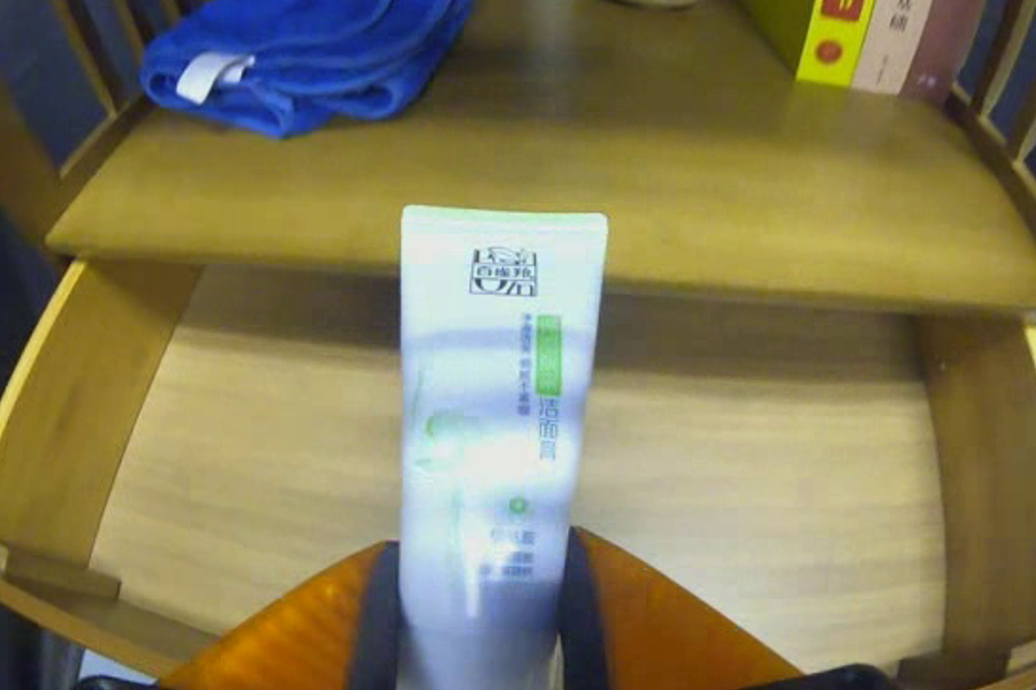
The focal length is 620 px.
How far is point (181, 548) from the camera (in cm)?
30.3
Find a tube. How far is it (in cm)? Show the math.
Position in the image: (491, 434)
Endpoints: (402, 466), (579, 474)
Span in pixels = sqrt((579 - 402)^2 + (474 - 466)^2) = 177 px
Real span: about 3.6 cm
Distance from the camera = focal length * real span / span in pixels = 620 * 3.6 / 177 = 12.6 cm
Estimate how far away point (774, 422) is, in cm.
34.8
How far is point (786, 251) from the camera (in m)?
0.24
